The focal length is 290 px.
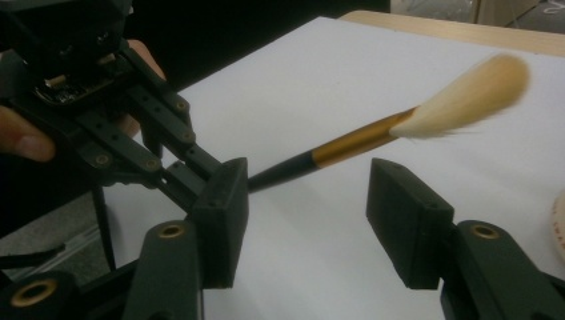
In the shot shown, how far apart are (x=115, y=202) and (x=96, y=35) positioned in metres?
0.253

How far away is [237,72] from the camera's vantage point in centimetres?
51.3

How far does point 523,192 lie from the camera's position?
0.218m

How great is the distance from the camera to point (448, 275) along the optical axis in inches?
2.62

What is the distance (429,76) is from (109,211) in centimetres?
41.6

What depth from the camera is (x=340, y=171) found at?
0.929 ft

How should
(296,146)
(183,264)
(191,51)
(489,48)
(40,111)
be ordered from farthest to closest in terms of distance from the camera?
(191,51) → (489,48) → (296,146) → (40,111) → (183,264)

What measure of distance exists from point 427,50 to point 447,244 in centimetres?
41.3

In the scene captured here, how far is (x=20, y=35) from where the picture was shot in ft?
0.389

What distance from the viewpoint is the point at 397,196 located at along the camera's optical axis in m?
0.078

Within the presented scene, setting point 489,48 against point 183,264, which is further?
point 489,48

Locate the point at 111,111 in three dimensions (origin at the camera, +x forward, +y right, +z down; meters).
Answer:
(0.168, -0.100, -0.028)

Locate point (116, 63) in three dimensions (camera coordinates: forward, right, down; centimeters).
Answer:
(16.5, -9.5, -5.6)

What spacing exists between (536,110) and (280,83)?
0.305 m

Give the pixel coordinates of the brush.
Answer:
(372, 136)

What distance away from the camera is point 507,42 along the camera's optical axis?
39.9cm

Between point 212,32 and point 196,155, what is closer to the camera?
point 196,155

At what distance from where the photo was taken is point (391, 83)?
14.50 inches
